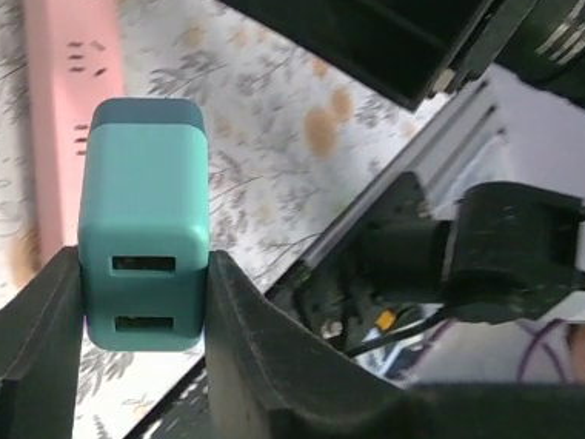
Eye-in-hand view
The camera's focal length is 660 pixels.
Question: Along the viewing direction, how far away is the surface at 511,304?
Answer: Approx. 45.6 centimetres

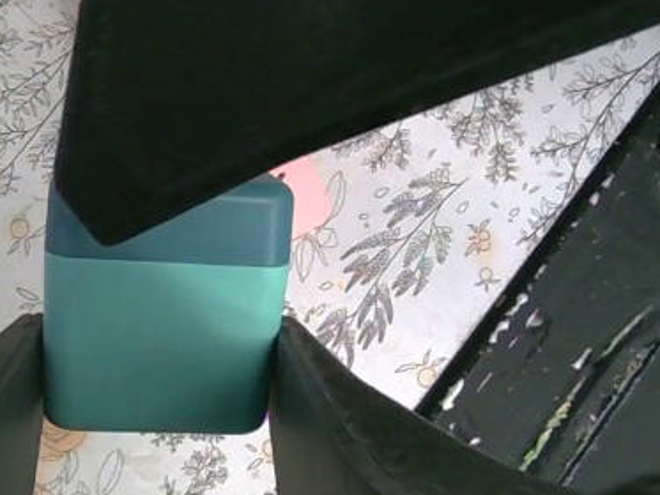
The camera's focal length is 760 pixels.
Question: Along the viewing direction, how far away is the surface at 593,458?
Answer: Approx. 35.6 centimetres

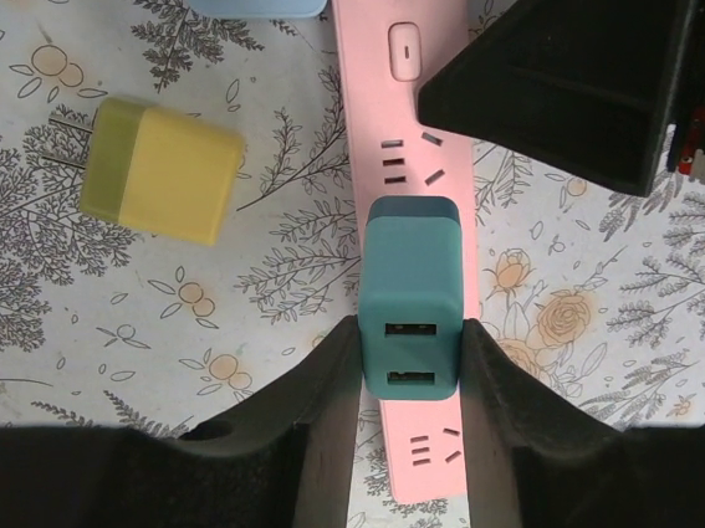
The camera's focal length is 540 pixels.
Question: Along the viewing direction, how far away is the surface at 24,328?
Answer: Approx. 22.9 centimetres

